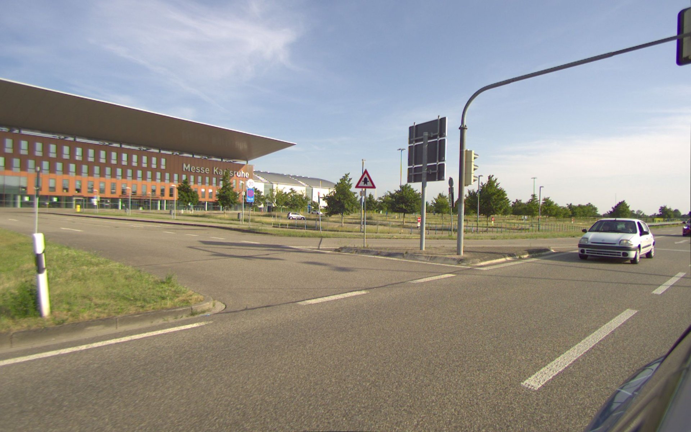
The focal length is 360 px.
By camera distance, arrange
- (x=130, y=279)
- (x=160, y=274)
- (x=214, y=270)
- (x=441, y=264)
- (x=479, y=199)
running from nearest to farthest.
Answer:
1. (x=130, y=279)
2. (x=160, y=274)
3. (x=214, y=270)
4. (x=441, y=264)
5. (x=479, y=199)

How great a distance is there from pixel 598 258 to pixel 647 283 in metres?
4.76

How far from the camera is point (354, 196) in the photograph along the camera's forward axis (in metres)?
52.6

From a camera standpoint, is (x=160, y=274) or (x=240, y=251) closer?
(x=160, y=274)

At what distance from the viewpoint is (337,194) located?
49.2 metres

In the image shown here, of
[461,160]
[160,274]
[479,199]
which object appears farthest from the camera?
[479,199]

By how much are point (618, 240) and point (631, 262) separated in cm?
78

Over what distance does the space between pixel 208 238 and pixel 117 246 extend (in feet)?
16.7

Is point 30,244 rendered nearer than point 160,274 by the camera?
No

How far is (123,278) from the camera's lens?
22.4 ft

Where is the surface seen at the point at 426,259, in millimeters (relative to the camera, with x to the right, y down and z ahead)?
(2738, 1473, 11419)

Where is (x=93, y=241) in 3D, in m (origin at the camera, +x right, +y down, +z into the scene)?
(-11.05, 1.25, 15.93)

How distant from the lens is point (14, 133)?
7956 centimetres

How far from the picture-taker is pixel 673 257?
40.9 ft

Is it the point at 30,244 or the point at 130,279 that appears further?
the point at 30,244

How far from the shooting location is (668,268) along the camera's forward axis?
10008 mm

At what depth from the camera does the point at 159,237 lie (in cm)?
1815

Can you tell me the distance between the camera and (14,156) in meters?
79.6

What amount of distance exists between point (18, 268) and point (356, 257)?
8.60 metres

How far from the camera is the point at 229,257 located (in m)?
11.3

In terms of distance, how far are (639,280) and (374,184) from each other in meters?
8.53

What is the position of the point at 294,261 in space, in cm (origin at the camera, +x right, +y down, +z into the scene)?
(-138, 143, 1065)

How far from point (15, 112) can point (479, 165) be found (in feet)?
312
